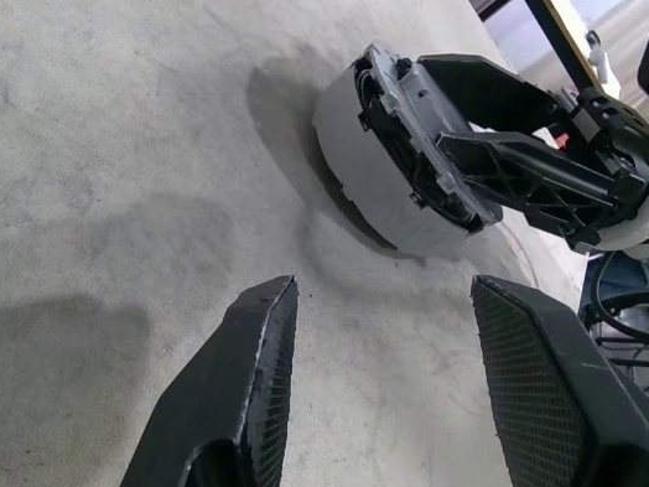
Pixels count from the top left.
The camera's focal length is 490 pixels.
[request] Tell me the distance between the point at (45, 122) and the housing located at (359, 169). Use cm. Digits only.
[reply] 9.4
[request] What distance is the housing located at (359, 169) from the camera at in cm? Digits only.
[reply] 16.7
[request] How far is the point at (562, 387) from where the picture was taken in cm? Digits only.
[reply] 6.2
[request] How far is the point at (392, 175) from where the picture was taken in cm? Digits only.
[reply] 16.4
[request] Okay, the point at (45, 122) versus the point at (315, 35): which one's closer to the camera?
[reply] point at (45, 122)
